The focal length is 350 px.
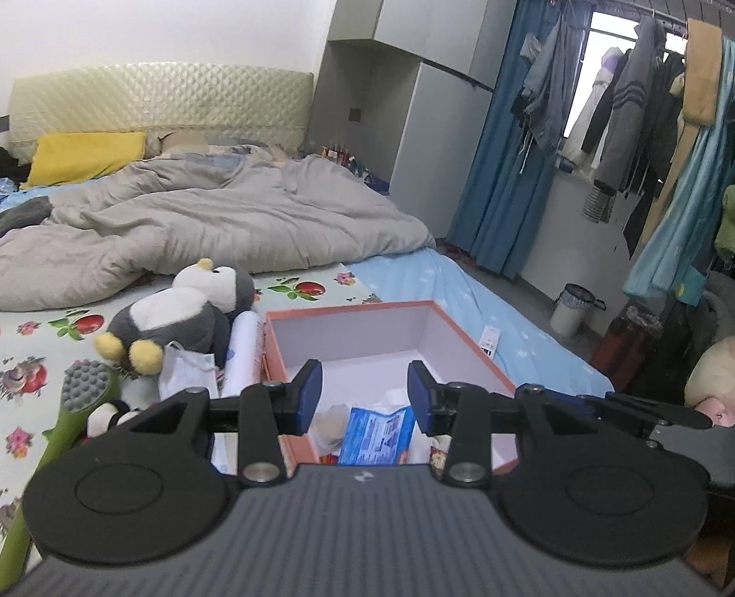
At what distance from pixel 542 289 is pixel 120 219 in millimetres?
2495

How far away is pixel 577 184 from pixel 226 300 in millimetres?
2244

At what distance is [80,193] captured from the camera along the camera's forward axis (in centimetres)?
80.2

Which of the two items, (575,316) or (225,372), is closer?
(225,372)

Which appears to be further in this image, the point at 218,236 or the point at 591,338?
the point at 591,338

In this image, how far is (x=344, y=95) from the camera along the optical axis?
6.493 ft

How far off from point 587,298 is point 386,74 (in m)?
1.888

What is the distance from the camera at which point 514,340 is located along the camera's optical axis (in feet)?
2.587

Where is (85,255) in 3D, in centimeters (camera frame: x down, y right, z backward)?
(-9.1, -63.5, -59.0)

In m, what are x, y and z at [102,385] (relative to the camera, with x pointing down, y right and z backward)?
(0.130, -0.380, -0.384)

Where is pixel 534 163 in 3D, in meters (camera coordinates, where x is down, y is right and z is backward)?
(-0.873, 1.097, -1.978)

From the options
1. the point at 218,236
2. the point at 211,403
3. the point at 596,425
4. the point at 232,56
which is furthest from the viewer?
the point at 232,56

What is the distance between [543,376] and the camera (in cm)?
69.4

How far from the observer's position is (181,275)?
562 millimetres

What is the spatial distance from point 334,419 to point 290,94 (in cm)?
192.7

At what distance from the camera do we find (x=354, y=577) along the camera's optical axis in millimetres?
37

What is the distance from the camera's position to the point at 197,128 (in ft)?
5.150

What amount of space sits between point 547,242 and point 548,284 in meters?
0.307

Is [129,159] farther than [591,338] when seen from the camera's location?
No

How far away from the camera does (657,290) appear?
0.938 metres

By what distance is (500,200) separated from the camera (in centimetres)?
226.2

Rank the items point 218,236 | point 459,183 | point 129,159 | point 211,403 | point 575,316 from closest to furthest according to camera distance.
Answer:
point 211,403 < point 218,236 < point 129,159 < point 575,316 < point 459,183

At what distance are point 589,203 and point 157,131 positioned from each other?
2226 mm
